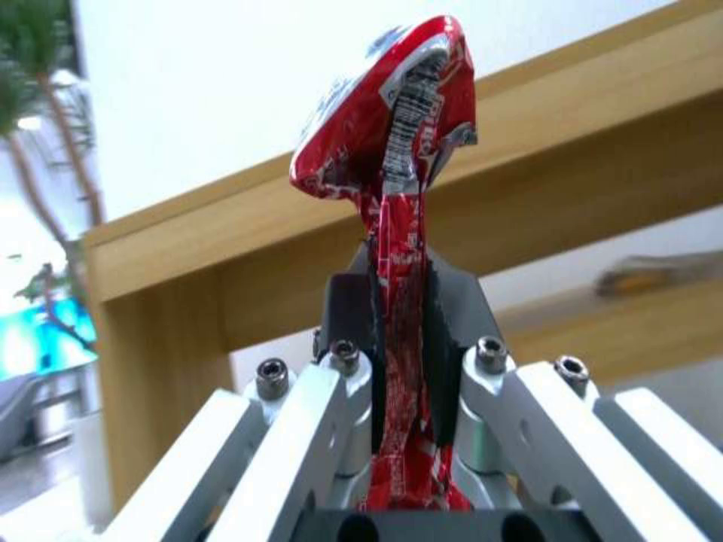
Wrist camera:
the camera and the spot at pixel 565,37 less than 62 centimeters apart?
No
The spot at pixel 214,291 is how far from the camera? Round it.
96 centimeters
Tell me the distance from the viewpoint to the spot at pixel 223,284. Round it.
96 centimeters
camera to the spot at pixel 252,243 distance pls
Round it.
57 centimeters
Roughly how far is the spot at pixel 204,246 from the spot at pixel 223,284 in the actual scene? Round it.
39 centimeters
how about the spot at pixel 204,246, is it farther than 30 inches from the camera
No
